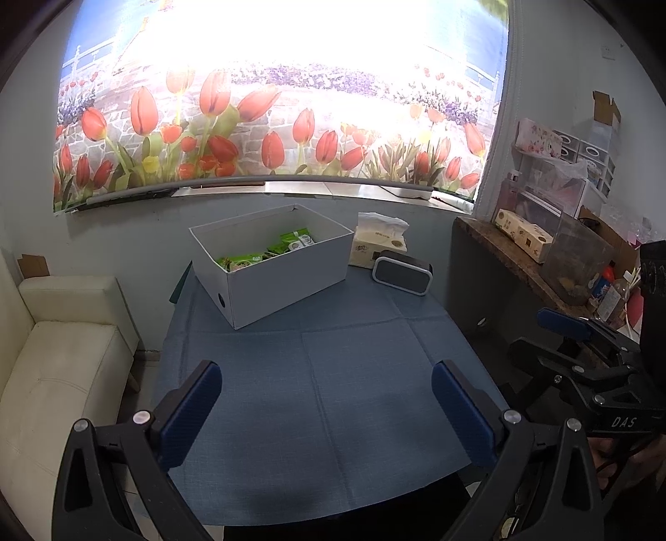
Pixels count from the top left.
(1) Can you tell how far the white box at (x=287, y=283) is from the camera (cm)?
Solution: 46.4 centimeters.
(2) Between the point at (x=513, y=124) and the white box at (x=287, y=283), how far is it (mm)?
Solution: 979 millimeters.
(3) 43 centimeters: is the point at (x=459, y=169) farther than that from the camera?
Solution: Yes.
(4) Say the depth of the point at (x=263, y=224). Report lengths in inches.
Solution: 23.4 inches.
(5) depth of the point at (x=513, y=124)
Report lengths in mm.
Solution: 612 millimeters.
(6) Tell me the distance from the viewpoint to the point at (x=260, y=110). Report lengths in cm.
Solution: 50.5 centimeters.
